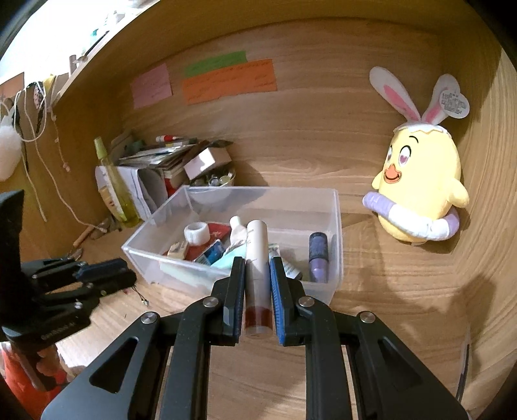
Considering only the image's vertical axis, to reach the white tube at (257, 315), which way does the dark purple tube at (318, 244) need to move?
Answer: down
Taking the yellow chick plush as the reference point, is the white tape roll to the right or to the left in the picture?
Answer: left
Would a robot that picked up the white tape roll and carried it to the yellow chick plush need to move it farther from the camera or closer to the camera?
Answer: closer
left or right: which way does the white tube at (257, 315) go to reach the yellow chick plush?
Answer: right
